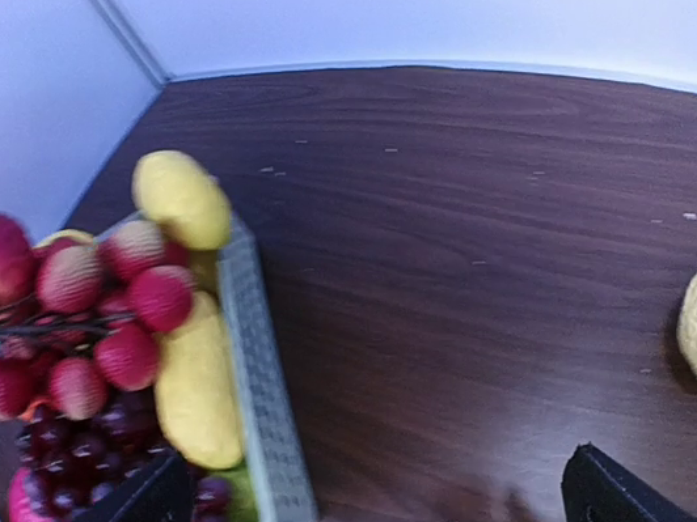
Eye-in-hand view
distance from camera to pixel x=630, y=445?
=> 8.9 in.
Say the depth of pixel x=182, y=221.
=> 10.9 in.
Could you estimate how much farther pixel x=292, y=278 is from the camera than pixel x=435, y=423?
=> 4.1 in.
